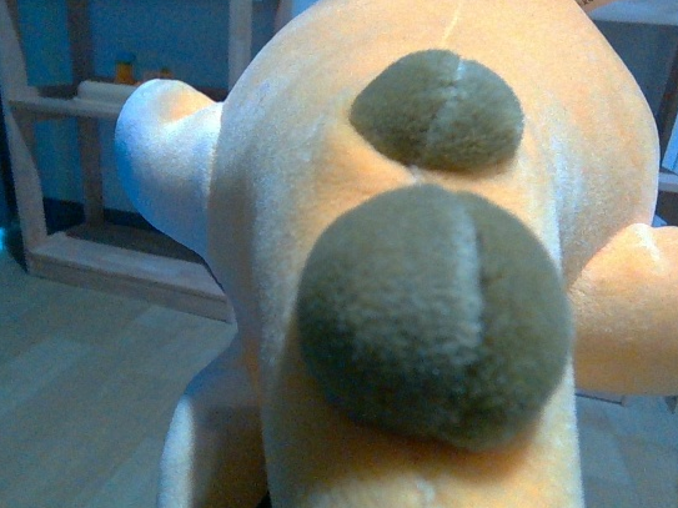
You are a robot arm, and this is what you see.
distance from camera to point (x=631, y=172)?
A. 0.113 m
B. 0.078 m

A. 0.113 m

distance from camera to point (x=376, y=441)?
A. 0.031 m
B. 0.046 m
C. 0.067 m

C. 0.067 m

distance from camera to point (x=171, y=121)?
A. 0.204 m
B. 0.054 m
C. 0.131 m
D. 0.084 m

C. 0.131 m

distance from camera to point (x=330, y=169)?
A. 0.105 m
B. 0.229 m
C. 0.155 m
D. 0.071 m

D. 0.071 m

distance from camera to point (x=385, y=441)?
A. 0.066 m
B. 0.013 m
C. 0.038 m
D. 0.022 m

A. 0.066 m

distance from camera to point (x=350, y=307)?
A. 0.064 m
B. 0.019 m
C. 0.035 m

A. 0.064 m

